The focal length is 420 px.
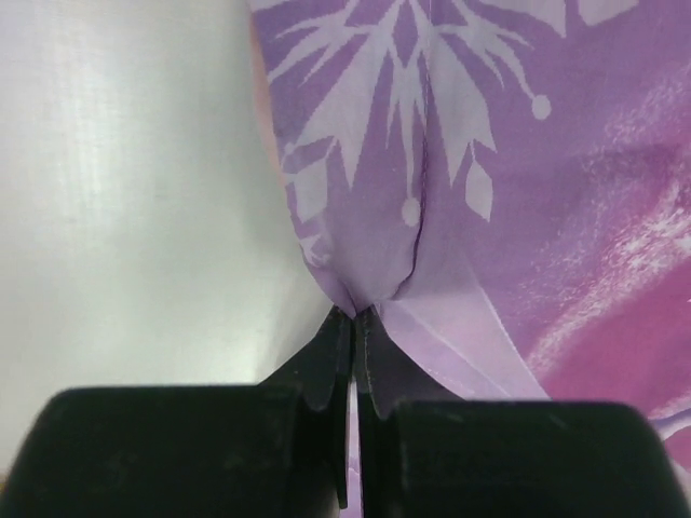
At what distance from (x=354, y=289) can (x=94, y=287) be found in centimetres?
9.5

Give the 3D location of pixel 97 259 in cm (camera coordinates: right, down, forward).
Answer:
(-8.9, 0.0, 14.6)

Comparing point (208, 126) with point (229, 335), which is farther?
point (229, 335)

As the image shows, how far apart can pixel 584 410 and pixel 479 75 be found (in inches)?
4.65

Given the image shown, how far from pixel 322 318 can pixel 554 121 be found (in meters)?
0.109

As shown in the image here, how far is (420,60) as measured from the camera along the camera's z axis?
0.121 m

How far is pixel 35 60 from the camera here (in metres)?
0.114

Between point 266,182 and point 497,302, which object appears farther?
point 497,302

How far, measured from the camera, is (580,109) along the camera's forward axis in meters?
0.135

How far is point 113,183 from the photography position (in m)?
0.133

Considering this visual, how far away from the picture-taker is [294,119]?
0.416 ft

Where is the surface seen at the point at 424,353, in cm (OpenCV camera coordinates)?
(3.1, 3.9, 17.7)

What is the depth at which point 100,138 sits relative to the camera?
126 millimetres

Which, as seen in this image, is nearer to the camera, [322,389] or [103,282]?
[322,389]

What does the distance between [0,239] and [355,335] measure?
0.124 meters

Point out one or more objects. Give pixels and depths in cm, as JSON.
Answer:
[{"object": "fabric", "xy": [367, 291], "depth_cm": 14.6}]

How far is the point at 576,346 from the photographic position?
0.630ft

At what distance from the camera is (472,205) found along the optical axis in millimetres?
147
